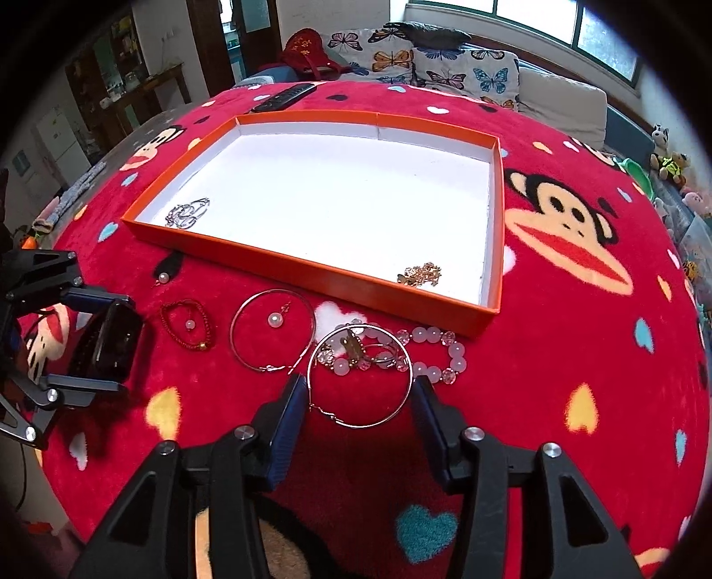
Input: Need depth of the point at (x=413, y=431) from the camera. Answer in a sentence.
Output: I'd say 11.3 centimetres.
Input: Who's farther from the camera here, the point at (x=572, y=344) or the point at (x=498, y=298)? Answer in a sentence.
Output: The point at (x=572, y=344) is further away.
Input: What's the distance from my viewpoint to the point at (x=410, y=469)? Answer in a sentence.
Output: It's about 10.5 centimetres away.
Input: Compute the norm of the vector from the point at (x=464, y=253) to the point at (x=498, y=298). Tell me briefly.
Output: roughly 5.9 centimetres
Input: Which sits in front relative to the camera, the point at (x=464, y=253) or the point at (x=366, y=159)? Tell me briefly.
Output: The point at (x=464, y=253), it seems.
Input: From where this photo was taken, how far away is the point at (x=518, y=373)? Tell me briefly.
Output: Looks like 12.2 centimetres.
